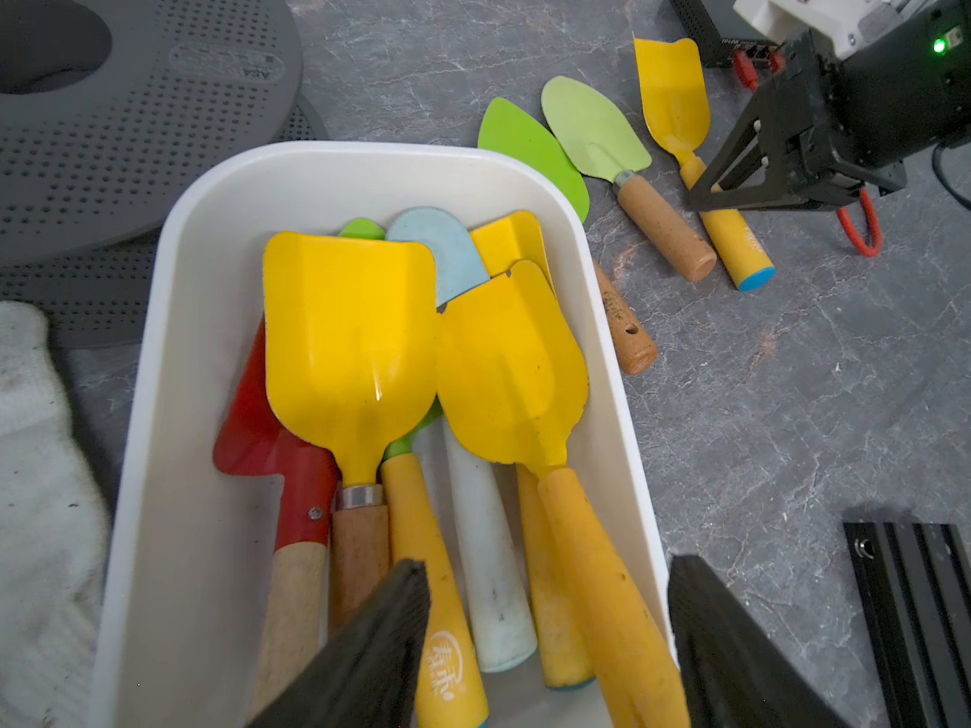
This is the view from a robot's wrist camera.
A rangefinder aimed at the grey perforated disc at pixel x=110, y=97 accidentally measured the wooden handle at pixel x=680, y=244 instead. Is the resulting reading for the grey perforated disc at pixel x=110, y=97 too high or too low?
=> too high
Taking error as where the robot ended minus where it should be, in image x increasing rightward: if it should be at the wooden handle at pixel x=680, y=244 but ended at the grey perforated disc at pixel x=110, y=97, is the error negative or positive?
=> negative
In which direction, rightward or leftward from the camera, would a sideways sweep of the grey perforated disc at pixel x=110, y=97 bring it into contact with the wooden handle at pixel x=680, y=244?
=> rightward
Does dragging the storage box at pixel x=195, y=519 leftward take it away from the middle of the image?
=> yes
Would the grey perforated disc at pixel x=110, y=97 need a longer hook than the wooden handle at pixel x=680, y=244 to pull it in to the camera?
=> no
